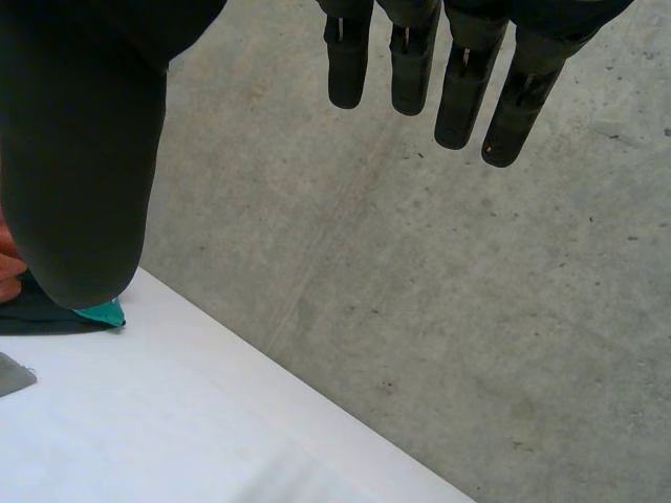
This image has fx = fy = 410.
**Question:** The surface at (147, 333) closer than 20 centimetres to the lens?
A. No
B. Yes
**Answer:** A.

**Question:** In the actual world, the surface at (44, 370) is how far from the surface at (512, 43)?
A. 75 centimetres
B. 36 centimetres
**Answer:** A.

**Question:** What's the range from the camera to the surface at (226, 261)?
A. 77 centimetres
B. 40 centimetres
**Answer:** A.

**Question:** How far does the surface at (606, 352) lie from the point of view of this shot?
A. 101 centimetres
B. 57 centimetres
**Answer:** B.

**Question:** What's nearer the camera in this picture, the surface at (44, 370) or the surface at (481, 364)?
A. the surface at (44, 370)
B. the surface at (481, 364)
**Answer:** A.

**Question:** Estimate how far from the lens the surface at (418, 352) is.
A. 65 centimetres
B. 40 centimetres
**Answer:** A.

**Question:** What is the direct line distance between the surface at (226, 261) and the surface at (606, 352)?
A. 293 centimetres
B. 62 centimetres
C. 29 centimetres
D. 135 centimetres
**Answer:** B.

